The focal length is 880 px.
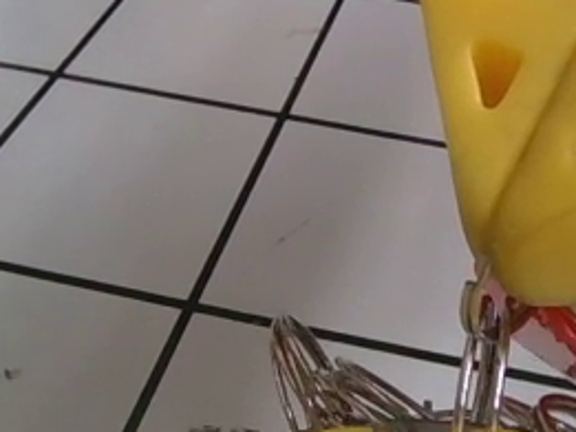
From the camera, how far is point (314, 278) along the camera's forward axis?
0.30 meters

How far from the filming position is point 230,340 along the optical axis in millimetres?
285

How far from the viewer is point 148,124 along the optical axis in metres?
0.36

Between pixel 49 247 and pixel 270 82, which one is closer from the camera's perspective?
pixel 49 247

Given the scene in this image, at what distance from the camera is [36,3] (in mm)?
421

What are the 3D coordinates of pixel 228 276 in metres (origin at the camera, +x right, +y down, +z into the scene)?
(-0.019, 0.020, 0.303)

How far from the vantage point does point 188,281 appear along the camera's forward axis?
11.90 inches

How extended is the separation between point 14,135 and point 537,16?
0.31 metres

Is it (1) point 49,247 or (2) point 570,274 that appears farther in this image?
(1) point 49,247

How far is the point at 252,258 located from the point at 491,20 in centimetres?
23.4

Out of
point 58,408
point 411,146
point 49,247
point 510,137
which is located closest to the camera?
point 510,137

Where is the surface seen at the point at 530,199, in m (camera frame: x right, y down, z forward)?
(0.021, -0.001, 0.073)

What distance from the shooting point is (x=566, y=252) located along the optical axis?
75 millimetres

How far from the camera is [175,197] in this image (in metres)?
0.33

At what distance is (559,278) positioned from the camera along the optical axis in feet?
0.26

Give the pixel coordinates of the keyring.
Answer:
[332, 395]

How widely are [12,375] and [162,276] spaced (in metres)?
0.06
